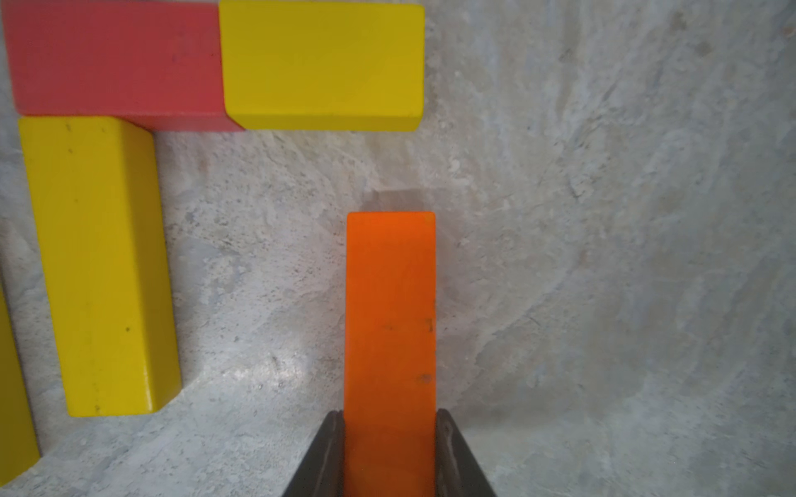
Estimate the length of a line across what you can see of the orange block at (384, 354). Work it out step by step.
Real size: about 2.8 cm
Edges: (345, 354), (436, 354)
Size in pixels = 436 - 345 = 91 px
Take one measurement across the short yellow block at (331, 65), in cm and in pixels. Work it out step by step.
Real size: about 6.2 cm
Edges: (222, 64), (424, 66)
Size in pixels = sqrt((424 - 222)^2 + (66 - 64)^2) = 202 px
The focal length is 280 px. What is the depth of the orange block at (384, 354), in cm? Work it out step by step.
Depth = focal length * real size / size in pixels = 280 * 2.8 / 91 = 8.6 cm
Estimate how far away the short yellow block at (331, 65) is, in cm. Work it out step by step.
Depth = focal length * real size / size in pixels = 280 * 6.2 / 202 = 8.6 cm
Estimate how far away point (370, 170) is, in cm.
10.4
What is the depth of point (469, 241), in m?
0.11
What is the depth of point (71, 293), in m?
0.09
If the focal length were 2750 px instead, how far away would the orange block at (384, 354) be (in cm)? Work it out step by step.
Depth = focal length * real size / size in pixels = 2750 * 2.8 / 91 = 84.6 cm
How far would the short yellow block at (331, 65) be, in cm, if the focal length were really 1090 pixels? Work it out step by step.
Depth = focal length * real size / size in pixels = 1090 * 6.2 / 202 = 33.5 cm
